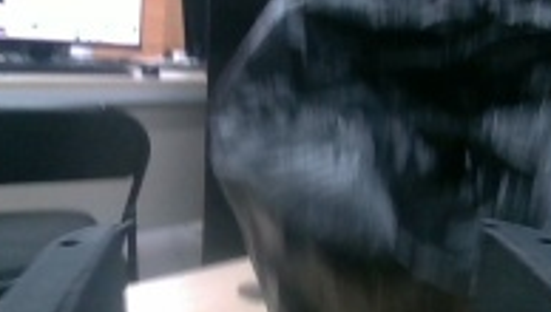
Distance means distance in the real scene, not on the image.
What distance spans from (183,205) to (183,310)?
4.800 feet

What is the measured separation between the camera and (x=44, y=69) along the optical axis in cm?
183.8

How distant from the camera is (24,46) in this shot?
1933mm

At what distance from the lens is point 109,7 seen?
81.91 inches

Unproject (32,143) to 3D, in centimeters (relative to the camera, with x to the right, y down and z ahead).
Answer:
(-46.2, -2.4, 115.8)

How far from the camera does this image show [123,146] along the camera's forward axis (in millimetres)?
1262

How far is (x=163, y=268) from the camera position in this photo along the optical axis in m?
1.927

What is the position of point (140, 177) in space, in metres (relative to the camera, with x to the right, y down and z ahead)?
(-0.295, 0.048, 1.337)

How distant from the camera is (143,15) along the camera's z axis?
7.260 ft

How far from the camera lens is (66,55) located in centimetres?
204.5

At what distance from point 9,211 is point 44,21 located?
0.662 meters

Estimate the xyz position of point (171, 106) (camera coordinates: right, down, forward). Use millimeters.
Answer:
(-337, -156, 2007)

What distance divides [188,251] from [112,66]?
25.87 inches

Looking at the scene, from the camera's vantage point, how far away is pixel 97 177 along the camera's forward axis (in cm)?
127.6

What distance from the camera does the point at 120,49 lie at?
7.050 feet
